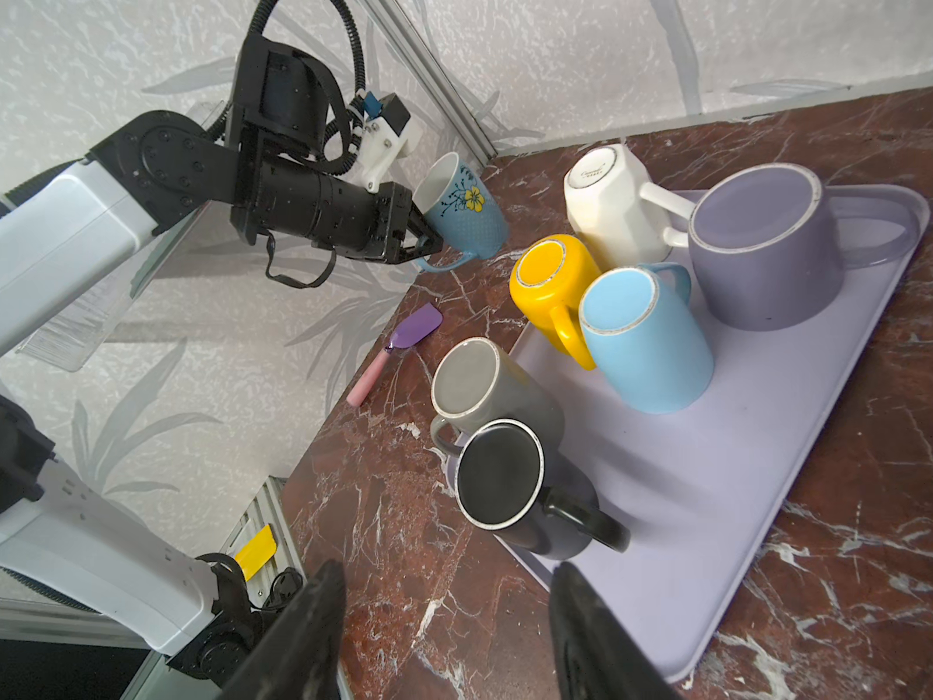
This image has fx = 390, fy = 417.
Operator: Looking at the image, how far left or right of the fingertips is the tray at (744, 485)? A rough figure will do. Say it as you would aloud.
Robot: Two hundred sixteen millimetres to the right
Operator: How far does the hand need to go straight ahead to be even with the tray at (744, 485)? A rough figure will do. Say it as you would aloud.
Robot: One hundred forty-three millimetres
